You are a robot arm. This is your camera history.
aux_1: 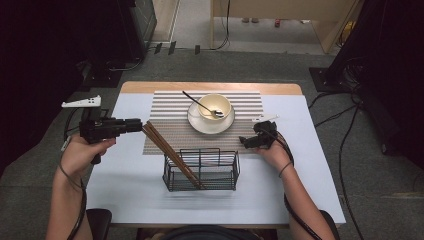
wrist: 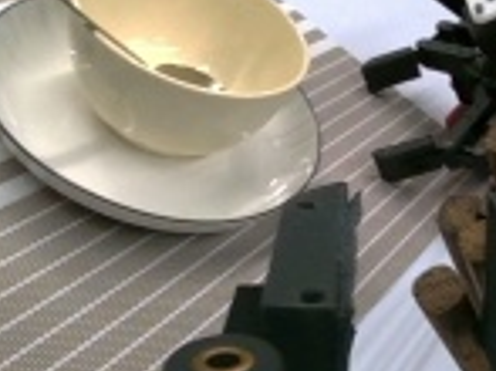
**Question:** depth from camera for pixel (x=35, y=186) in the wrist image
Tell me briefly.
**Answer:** 36.0 centimeters, roughly.

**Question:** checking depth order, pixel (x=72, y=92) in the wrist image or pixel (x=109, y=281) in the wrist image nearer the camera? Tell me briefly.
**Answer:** Looks like pixel (x=109, y=281) in the wrist image.

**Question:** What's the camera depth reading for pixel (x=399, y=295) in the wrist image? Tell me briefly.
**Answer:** Approximately 39.2 centimeters.

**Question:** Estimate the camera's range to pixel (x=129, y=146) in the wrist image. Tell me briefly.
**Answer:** Close to 38.9 centimeters.

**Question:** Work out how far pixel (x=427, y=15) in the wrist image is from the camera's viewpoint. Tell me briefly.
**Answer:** It's 65.3 centimeters away.

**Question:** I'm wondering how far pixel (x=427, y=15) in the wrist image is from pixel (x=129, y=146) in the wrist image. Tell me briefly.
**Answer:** About 37.1 centimeters apart.

